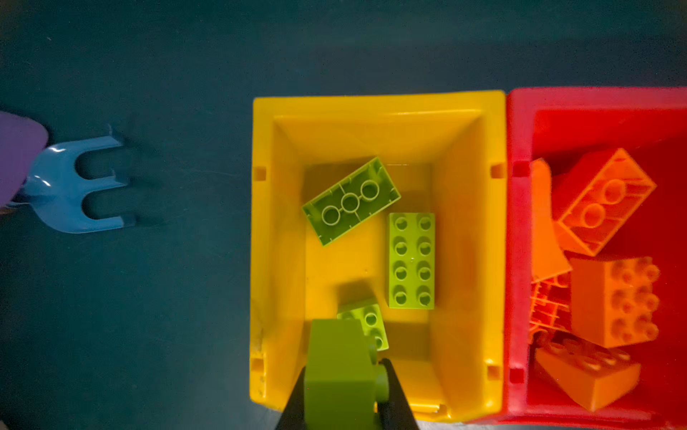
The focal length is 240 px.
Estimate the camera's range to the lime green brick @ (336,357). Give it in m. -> 0.076m.
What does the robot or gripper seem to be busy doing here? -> Sorting toy bricks by colour
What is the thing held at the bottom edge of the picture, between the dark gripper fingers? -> It is a toy building brick with studs.
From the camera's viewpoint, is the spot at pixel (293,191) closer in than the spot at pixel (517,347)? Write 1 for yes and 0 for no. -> 0
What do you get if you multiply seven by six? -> Seven multiplied by six is forty-two.
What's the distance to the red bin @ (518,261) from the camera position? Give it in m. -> 0.114m.
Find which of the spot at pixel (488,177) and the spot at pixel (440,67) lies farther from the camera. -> The spot at pixel (440,67).
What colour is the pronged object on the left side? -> The pronged object is blue.
